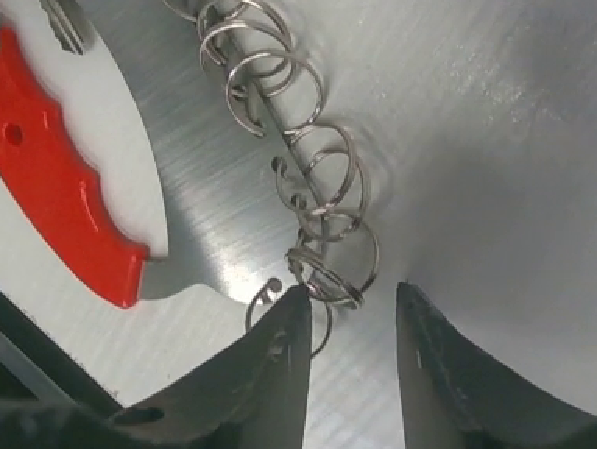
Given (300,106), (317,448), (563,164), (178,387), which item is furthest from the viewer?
(317,448)

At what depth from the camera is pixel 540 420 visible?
0.069 metres

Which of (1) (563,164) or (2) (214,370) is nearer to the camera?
(2) (214,370)

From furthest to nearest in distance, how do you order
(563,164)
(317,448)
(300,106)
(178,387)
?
(317,448) → (300,106) → (563,164) → (178,387)

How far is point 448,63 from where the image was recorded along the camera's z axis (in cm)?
13.1

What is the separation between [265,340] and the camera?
0.349ft

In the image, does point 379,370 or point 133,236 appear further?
point 133,236

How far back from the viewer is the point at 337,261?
15.5 centimetres

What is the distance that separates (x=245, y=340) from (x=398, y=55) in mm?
72

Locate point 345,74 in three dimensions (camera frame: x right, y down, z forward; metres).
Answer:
(0.011, -0.035, 0.141)

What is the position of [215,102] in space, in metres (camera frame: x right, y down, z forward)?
(-0.021, -0.031, 0.158)

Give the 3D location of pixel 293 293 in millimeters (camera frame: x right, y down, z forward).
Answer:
(-1, 16, 138)

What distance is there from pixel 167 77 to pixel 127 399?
0.104 meters

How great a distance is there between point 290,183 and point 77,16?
0.074 meters

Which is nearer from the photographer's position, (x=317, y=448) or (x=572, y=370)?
(x=572, y=370)

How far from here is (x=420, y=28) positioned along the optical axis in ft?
0.432

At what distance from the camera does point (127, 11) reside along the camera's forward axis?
16.2cm

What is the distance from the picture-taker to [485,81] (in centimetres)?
12.8

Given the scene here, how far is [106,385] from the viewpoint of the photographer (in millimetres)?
202

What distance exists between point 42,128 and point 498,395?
0.148 meters

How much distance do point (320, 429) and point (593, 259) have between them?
0.290 ft

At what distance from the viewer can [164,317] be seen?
7.24 inches
